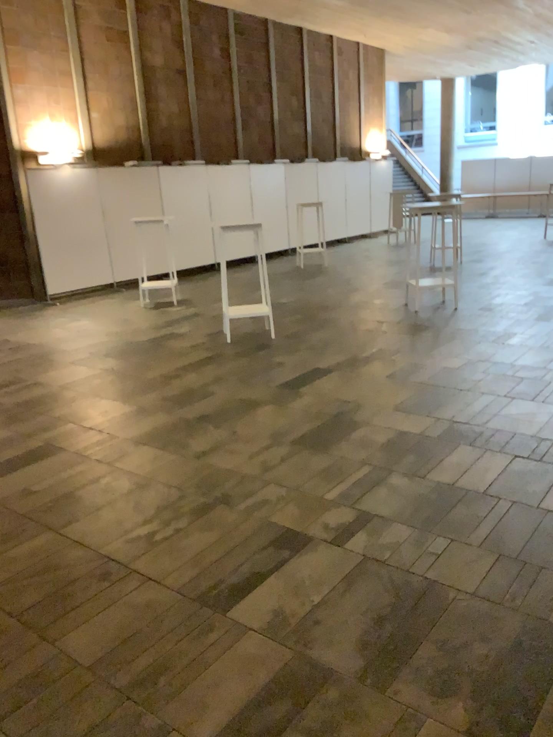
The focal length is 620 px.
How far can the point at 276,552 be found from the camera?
2602mm

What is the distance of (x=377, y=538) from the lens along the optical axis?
265cm

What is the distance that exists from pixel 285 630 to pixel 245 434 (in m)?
1.75

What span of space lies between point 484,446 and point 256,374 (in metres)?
2.02

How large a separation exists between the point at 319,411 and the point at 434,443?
2.78ft

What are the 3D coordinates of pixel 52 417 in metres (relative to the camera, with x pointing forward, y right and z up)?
(4.34, -1.57, -0.40)

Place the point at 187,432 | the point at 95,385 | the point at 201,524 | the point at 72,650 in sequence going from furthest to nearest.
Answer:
the point at 95,385, the point at 187,432, the point at 201,524, the point at 72,650

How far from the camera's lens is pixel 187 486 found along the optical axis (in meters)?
3.21

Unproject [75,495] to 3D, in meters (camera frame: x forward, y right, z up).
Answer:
(3.20, -1.04, -0.70)

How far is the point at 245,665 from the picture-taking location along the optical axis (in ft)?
6.56

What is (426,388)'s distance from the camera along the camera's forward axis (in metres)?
4.36

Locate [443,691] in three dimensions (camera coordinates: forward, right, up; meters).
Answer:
(1.85, 0.51, -0.99)

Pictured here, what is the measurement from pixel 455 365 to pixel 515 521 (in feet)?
7.26

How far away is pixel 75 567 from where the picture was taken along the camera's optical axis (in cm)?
258

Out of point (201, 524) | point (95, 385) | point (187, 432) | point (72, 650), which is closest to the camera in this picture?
point (72, 650)

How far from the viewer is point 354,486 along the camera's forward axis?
311 cm

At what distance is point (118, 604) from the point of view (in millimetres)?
2328

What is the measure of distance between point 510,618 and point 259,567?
96cm

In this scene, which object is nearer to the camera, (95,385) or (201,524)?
(201,524)

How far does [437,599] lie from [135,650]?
1.09 metres

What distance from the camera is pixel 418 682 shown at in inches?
74.4
